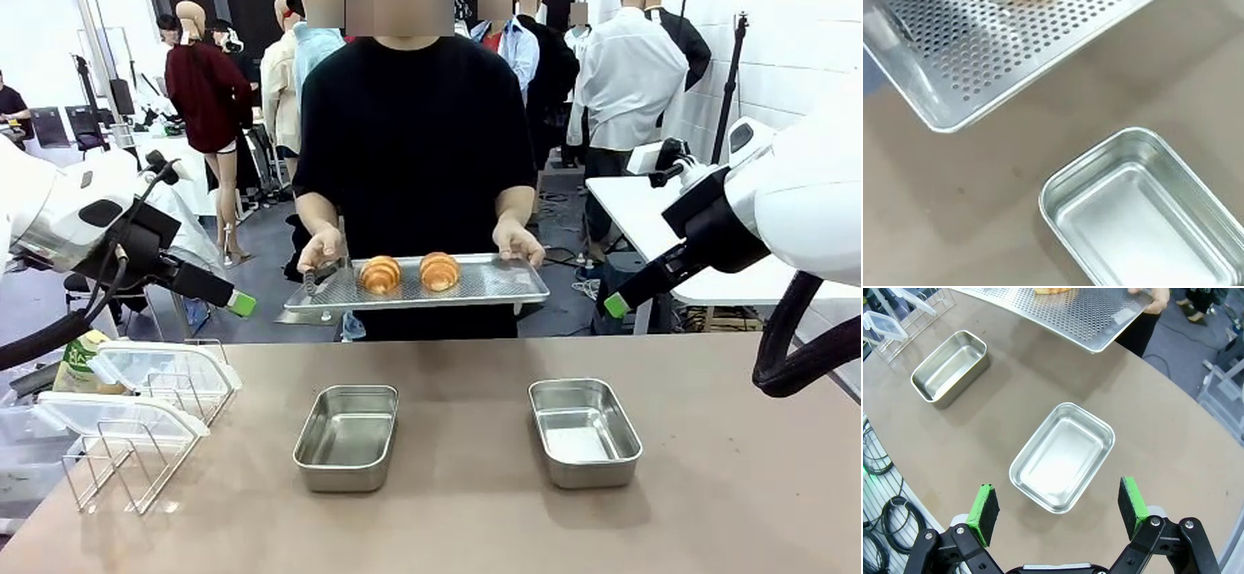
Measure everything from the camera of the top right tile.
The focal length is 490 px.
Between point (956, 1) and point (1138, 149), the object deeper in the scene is point (1138, 149).
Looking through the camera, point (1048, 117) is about 51.3 cm away.
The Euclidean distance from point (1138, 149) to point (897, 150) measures 25.0 cm.
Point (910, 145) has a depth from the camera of 50.9 cm.
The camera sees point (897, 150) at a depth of 50.6 cm.
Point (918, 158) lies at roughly 50.0 cm from the camera.
